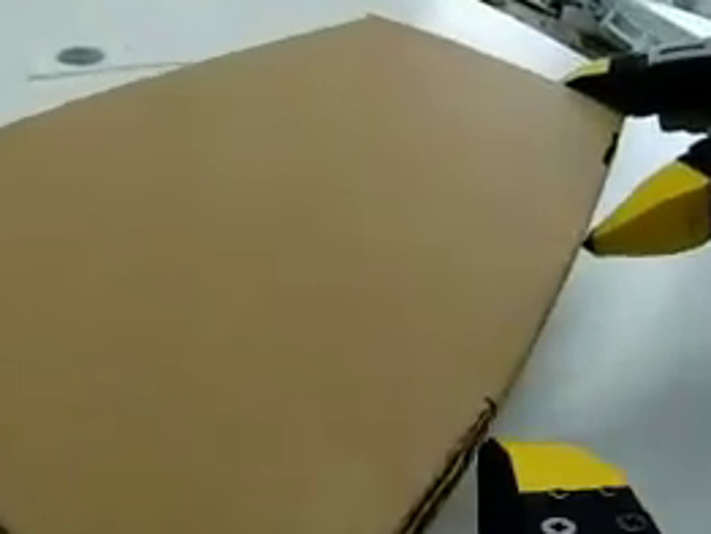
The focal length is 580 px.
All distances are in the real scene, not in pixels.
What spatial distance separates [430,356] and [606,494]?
48 millimetres

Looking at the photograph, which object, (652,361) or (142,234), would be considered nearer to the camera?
(142,234)

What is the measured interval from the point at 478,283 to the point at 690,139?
626 millimetres

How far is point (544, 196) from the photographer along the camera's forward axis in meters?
0.18

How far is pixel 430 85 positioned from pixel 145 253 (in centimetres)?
15.9

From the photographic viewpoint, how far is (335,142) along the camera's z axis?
181 mm

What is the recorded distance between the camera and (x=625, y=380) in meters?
0.27

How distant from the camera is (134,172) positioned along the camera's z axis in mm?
144

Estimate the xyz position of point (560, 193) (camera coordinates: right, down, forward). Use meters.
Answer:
(0.072, -0.023, 0.188)

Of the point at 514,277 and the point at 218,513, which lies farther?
the point at 514,277

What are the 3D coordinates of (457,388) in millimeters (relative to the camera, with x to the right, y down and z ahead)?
(22, 25, 116)

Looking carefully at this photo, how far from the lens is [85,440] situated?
85mm

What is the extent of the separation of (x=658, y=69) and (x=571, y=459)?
0.23 metres

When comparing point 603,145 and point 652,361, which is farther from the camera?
point 652,361

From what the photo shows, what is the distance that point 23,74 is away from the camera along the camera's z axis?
0.35m

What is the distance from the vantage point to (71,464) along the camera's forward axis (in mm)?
81

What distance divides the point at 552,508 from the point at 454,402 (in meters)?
0.03

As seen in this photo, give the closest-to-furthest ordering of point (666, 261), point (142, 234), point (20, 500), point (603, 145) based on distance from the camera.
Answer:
1. point (20, 500)
2. point (142, 234)
3. point (603, 145)
4. point (666, 261)

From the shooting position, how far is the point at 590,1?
149.85 inches

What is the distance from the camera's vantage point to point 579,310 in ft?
1.00

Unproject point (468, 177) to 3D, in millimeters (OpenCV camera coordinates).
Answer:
(37, -28, 182)

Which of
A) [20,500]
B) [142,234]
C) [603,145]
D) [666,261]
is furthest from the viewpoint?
[666,261]

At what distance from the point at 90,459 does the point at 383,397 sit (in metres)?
0.06
